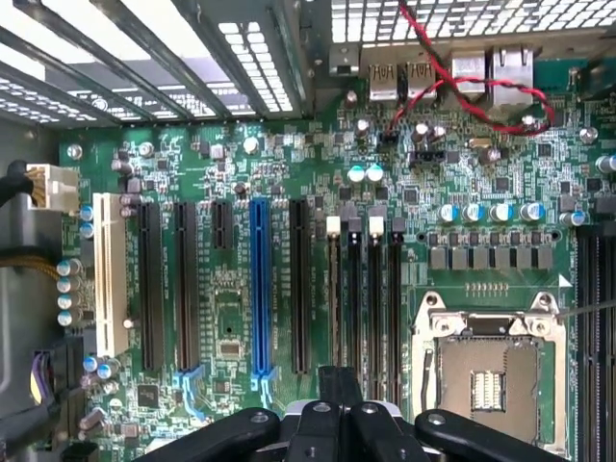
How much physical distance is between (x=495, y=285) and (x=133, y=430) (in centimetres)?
21.2

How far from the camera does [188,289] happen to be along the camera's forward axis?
20.0cm

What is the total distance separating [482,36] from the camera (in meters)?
0.156

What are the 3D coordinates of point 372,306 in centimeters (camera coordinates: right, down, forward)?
(3.3, 3.7, 19.6)

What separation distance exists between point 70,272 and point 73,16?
0.473ft

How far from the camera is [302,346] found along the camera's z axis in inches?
7.70

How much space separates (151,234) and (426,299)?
14.9cm

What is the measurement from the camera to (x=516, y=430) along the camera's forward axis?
192 millimetres

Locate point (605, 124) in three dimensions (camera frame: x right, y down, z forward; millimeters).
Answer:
(150, -56, 187)

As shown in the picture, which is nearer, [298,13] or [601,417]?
[298,13]

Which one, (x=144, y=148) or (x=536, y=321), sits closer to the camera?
(x=536, y=321)

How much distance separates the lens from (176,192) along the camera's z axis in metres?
0.207

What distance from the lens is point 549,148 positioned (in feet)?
0.620

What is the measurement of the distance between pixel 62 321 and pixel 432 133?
0.718ft

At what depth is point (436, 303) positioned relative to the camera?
0.641ft

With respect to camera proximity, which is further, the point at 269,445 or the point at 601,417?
the point at 601,417

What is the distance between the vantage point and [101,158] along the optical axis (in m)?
0.210

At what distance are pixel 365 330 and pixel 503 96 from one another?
0.128 meters

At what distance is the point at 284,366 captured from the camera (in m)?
0.204

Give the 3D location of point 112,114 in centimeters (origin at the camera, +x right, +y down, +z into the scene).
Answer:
(-9.8, -6.1, 19.0)

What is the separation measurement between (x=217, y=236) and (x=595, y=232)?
0.600 ft

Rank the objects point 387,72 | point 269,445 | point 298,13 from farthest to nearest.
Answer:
point 387,72 > point 298,13 > point 269,445

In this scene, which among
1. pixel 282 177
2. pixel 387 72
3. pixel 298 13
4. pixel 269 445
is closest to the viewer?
pixel 269 445
